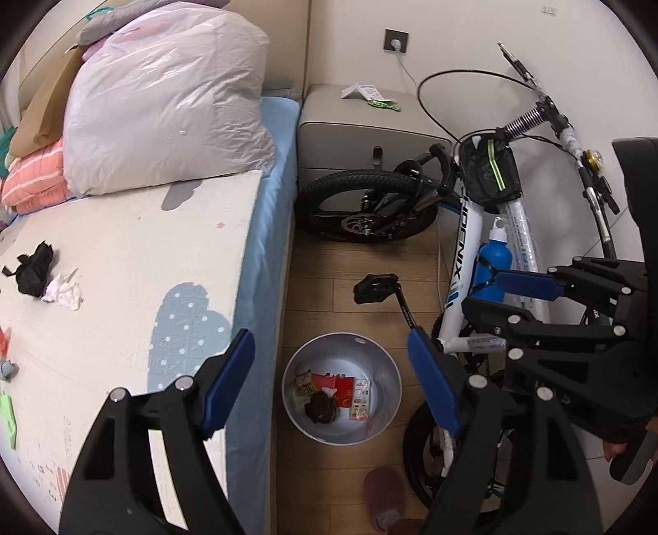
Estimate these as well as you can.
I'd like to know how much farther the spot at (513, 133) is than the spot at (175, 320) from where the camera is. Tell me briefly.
It's 8.1 centimetres farther away.

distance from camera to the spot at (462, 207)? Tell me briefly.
Depth: 45.8 centimetres.

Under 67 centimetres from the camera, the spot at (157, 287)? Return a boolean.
True

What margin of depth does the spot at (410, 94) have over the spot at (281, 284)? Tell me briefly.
Just about 25.6 centimetres.

